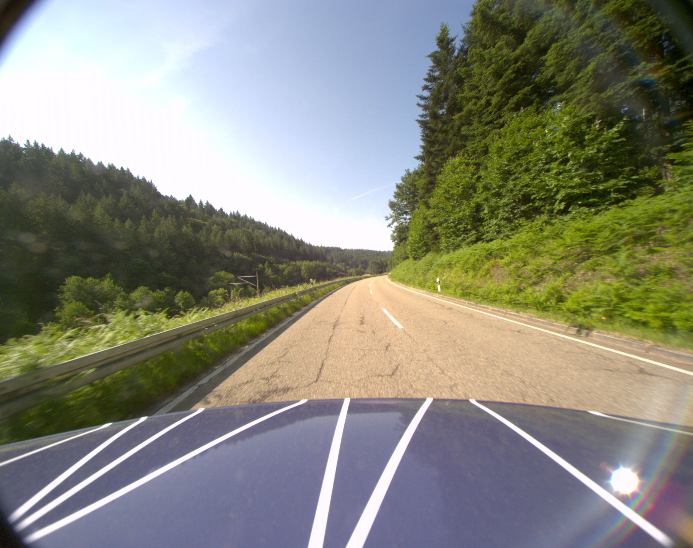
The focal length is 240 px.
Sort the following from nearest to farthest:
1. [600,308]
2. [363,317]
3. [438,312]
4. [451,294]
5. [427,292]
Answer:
[600,308], [363,317], [438,312], [451,294], [427,292]

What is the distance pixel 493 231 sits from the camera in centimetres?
1645

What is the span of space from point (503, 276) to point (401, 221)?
158 ft

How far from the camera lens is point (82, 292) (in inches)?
2769

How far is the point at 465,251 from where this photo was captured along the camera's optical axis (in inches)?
693

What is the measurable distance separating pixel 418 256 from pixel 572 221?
86.0ft

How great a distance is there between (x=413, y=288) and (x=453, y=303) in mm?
10327

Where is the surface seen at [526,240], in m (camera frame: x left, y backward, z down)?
(-8.23, -11.20, -1.68)

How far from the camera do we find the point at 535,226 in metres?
12.2

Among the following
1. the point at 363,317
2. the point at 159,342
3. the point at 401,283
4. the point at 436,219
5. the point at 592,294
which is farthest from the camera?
the point at 401,283

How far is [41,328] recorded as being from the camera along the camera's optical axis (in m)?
59.7

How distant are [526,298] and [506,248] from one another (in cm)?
535

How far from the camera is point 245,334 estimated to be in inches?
242

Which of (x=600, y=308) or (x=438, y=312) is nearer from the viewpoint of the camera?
(x=600, y=308)

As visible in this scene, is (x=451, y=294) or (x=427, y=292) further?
(x=427, y=292)

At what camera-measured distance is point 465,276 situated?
49.1 feet

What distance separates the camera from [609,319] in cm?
570

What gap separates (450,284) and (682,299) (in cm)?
1038

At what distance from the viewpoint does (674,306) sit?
4.50 meters

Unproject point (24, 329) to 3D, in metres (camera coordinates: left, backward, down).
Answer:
(76.73, -57.84, 12.47)

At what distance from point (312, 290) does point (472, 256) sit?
10.4 metres

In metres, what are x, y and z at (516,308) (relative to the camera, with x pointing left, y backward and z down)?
(-5.82, -8.42, 1.11)

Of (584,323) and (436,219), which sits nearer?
(584,323)
